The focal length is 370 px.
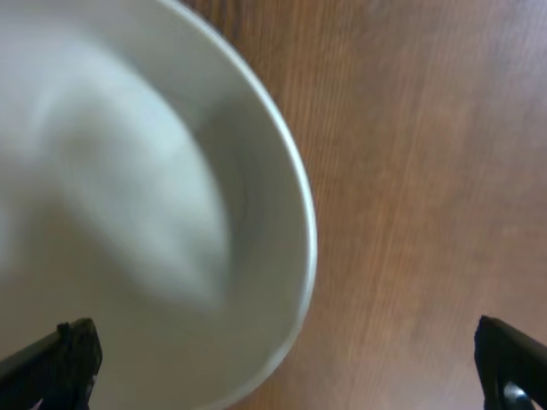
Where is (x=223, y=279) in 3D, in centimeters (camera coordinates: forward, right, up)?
(19.6, -2.6, -3.9)

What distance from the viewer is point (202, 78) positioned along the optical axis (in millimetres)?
162

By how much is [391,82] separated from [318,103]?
31mm

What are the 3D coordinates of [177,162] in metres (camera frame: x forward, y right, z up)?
(0.178, -0.046, 0.021)

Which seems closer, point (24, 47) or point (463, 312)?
point (24, 47)

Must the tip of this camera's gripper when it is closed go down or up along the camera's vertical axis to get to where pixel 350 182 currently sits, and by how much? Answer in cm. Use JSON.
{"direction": "up", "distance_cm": 4.5}

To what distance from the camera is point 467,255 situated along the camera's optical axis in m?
0.171

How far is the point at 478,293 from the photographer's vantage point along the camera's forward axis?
17.7 centimetres

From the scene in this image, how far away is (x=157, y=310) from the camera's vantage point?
20.3 centimetres

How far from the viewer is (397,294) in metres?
0.184

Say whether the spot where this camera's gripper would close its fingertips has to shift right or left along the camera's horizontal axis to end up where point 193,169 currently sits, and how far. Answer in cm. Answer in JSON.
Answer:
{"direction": "left", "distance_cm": 4.0}

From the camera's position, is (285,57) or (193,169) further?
(193,169)

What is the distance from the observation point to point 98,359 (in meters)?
0.096

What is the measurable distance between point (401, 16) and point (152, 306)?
7.27 inches

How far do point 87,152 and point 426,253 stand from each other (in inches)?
6.81

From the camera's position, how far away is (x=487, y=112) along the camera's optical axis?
0.489ft

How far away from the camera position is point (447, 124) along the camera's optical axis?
15.3cm

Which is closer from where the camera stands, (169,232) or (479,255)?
(479,255)

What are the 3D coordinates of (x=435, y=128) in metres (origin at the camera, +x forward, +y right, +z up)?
(0.155, 0.069, 0.032)

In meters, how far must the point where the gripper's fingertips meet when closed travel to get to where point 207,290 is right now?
0.112

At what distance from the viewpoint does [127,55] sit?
0.538ft

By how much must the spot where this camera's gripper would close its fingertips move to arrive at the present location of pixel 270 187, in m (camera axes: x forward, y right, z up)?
(0.070, -0.002, 0.042)

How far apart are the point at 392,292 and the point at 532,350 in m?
0.112

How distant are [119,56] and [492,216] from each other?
0.597ft
